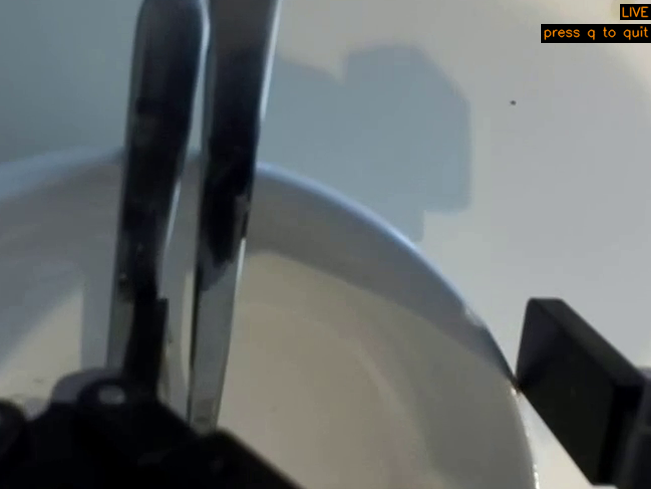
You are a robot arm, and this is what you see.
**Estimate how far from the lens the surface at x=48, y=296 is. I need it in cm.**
18.8 cm

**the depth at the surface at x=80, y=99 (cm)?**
19.3 cm

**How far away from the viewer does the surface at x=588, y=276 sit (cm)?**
24.1 cm

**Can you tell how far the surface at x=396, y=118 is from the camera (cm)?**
21.9 cm

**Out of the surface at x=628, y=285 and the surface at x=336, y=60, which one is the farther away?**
The surface at x=628, y=285

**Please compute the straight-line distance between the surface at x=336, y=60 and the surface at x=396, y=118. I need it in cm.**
2.4 cm

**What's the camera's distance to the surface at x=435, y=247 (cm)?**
22.7 cm

